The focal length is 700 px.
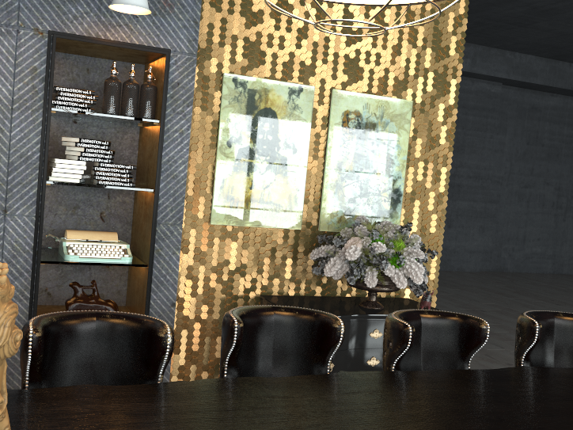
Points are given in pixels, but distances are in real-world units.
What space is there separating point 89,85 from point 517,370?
3.45 meters

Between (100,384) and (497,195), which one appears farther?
(497,195)

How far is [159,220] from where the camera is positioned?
4609 millimetres

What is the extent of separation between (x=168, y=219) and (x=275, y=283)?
1.06m

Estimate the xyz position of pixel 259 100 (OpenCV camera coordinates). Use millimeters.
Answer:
(-196, -825, 5050)

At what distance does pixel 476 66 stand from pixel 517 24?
188 centimetres

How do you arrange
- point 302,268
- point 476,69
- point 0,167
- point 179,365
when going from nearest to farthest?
point 0,167, point 179,365, point 302,268, point 476,69

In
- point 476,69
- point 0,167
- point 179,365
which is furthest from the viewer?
point 476,69

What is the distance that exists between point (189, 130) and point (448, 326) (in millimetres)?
2291

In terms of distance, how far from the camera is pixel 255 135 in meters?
5.06

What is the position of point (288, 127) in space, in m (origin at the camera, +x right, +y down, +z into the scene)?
(0.01, -0.64, 5.16)

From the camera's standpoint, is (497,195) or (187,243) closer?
(187,243)

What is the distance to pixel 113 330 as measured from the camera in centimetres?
246

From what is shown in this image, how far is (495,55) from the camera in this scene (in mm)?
13283

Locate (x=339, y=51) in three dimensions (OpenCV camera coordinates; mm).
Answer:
(396, -1227, 5298)

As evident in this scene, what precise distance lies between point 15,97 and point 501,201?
472 inches

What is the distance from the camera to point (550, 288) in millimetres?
12785

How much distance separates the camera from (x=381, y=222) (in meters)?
5.11

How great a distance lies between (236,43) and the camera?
4.98m

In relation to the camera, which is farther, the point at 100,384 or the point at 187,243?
the point at 187,243

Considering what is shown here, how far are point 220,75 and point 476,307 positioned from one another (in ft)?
20.8

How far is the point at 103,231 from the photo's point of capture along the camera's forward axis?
4907 mm

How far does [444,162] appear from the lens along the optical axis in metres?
5.77
